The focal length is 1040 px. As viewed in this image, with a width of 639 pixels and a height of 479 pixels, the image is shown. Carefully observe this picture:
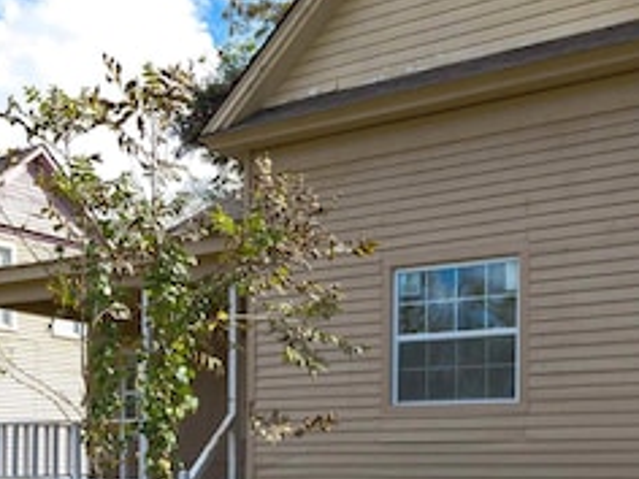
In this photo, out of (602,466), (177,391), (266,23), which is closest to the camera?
(177,391)

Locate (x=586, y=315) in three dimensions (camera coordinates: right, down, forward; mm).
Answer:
(2322, 682, 9456)

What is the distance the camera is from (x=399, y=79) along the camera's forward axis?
35.2 feet

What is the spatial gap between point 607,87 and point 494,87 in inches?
38.9

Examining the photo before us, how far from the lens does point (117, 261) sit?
676 cm

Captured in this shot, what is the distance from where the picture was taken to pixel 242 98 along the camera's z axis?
1171cm

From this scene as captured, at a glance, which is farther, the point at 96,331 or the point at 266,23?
the point at 266,23

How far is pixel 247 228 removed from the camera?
6838 mm

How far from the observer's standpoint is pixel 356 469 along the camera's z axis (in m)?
10.5

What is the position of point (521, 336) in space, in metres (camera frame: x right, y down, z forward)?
(1.81, 0.90, 9.71)

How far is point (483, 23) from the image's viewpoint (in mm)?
10555

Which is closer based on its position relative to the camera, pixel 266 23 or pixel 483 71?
pixel 483 71

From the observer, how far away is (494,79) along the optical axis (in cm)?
986

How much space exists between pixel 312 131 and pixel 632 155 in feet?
10.7

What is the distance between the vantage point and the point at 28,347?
2076cm

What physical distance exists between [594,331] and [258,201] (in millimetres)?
3581

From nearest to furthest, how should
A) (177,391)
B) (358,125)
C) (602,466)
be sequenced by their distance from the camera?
1. (177,391)
2. (602,466)
3. (358,125)

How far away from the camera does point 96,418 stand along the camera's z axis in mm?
6570

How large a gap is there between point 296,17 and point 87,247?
17.8 feet

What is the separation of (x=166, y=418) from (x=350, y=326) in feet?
14.0

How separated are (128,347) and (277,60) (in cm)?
563

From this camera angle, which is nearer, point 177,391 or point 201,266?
point 177,391

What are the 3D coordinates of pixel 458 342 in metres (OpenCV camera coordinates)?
(1.32, 1.00, 10.14)
